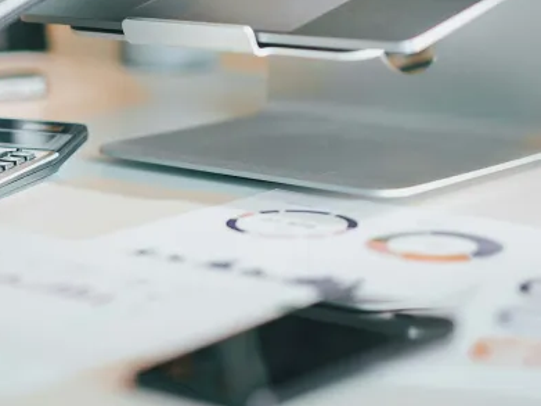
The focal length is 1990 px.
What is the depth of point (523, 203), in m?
1.078
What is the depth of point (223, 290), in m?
0.931
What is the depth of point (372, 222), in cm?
104.0
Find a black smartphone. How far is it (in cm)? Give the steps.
Pixel: (292, 356)
Edges: (140, 387), (450, 320)
Span in pixels = √((450 − 140)² + (387 − 320)²) = 317 px
Real span ≈ 13.2 cm
Distance from the camera = focal length × real span / span in pixels = 1990 × 13.2 / 317 = 82.9 cm
